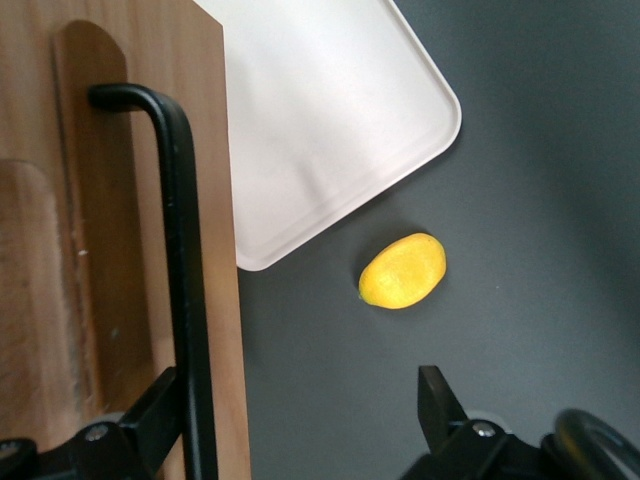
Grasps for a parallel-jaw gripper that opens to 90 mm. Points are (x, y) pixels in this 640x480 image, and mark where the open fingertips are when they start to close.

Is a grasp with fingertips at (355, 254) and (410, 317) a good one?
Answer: Yes

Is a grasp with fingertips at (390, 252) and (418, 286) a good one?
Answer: No

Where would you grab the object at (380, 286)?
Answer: [[378, 239], [425, 303]]

